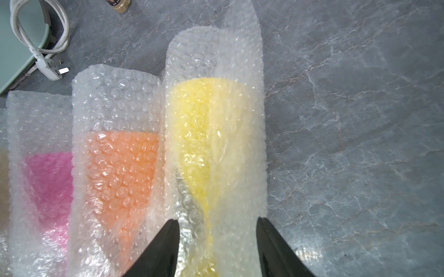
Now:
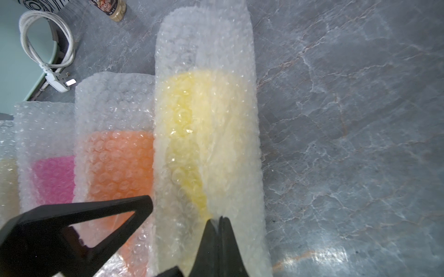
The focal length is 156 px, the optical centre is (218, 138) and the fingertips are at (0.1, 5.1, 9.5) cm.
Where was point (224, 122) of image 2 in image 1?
[236, 129]
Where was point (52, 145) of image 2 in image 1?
[50, 140]
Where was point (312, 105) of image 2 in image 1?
[314, 120]
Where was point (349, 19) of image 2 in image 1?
[351, 46]
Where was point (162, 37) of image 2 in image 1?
[177, 49]
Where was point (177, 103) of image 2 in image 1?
[192, 110]
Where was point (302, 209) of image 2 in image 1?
[299, 216]
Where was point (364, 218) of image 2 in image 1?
[353, 225]
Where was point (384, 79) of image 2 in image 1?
[377, 104]
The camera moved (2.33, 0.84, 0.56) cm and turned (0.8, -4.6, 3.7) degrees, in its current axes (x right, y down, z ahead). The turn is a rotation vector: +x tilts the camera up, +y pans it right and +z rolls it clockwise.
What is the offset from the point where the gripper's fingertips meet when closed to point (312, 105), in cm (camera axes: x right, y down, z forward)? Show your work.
In image 1: (314, 120)
Lens distortion: small
With the camera's turn undone = (314, 120) rotated by (-0.8, 4.6, -3.7) degrees = (331, 114)
Disparity in x = 331 - 312 = 19 px
Pixels from centre = 331 - 218 = 113 px
Depth = (focal length × move right - pixels from centre × move ahead) / disparity = (156 × 2.33 - 113 × 0.56) / 19 = (363.48 - 63.28) / 19 = 300.2 / 19 = 15.8 cm
Right of the camera ≈ 9.6 cm
Down from the camera ≈ -3.2 cm
Offset = (right, down, depth) - fingertips = (9.6, -3.2, 15.8) - (0.1, 5.1, 9.5) = (9.5, -8.3, 6.3) cm
Between the fingers? no
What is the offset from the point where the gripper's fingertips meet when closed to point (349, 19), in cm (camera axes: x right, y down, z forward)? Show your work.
In image 1: (351, 46)
Lens distortion: small
With the camera's turn undone = (351, 46) rotated by (-0.8, 4.6, -3.7) degrees = (366, 33)
Disparity in x = 366 - 349 = 17 px
Pixels from centre = 366 - 218 = 148 px
Depth = (focal length × move right - pixels from centre × move ahead) / disparity = (156 × 2.33 - 148 × 0.56) / 17 = (363.48 - 82.88) / 17 = 280.6 / 17 = 16.5 cm
Right of the camera ≈ 14.0 cm
Down from the camera ≈ -11.8 cm
Offset = (right, down, depth) - fingertips = (14.0, -11.8, 16.5) - (0.1, 5.1, 9.5) = (13.9, -16.9, 7.0) cm
Between the fingers? no
